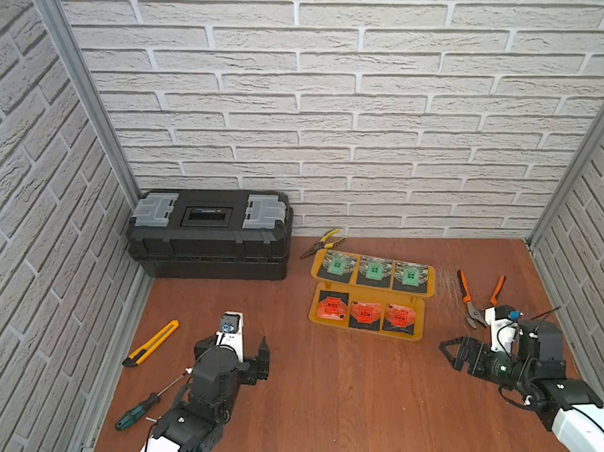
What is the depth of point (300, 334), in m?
1.02
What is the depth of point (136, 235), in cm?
100.3
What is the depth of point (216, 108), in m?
0.95
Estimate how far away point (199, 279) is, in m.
1.13
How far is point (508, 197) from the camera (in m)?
1.15
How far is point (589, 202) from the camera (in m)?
1.03
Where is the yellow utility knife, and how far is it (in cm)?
(162, 337), 99.7 cm
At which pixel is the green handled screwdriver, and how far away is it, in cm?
(140, 409), 86.9 cm
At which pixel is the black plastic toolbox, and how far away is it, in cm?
(222, 234), 100.9 cm
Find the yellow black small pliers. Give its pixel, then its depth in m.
(327, 241), 1.219 m
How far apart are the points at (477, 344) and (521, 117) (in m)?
0.60
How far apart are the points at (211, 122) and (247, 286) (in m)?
0.43
